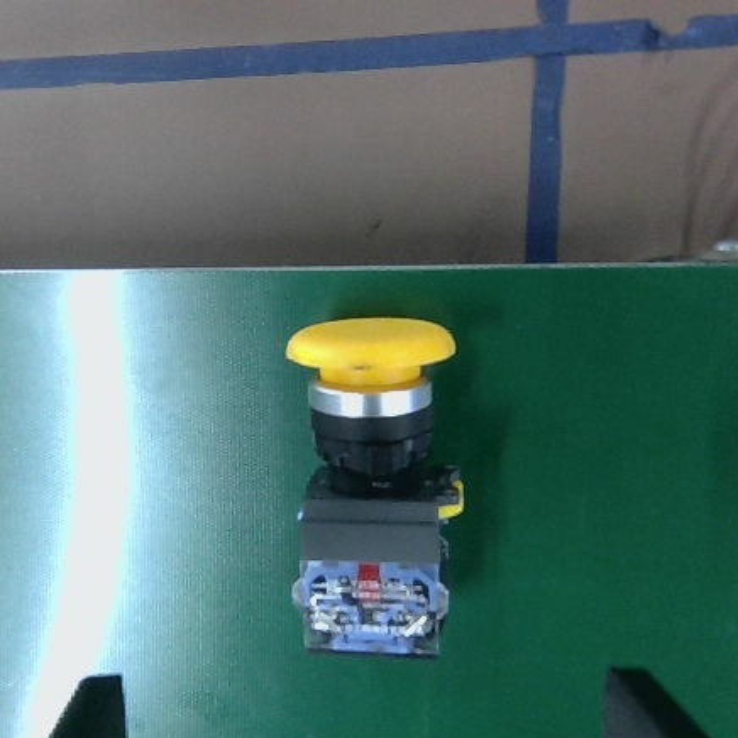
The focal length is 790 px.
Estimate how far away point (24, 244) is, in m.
0.293
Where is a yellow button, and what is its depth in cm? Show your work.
Pixel: (383, 354)
Edge pixels: (286, 353), (454, 353)
Span in the image = 454 - 286 = 168 px
True span ≈ 4.1 cm
Depth = focal length × true span / span in the image = 790 × 4.1 / 168 = 19.3 cm
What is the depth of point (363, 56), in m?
0.264
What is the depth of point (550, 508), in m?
0.206
